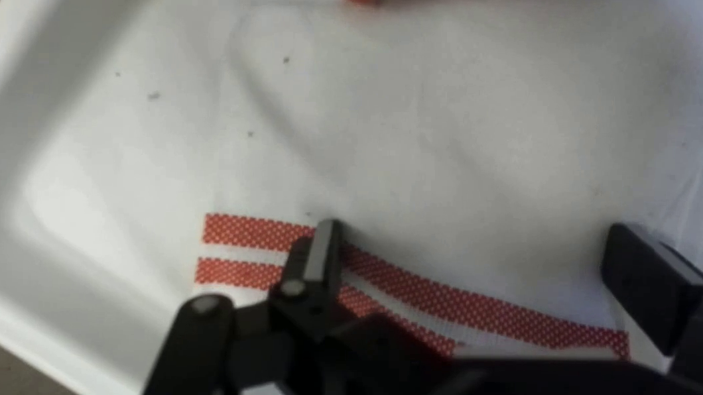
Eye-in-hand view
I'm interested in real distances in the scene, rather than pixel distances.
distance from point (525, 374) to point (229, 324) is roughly 60 mm
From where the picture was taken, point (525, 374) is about 90 mm away.
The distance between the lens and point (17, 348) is 150 mm.
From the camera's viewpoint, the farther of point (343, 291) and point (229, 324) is point (343, 291).
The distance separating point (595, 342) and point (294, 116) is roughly 122 mm.
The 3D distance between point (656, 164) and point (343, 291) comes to 108 mm.
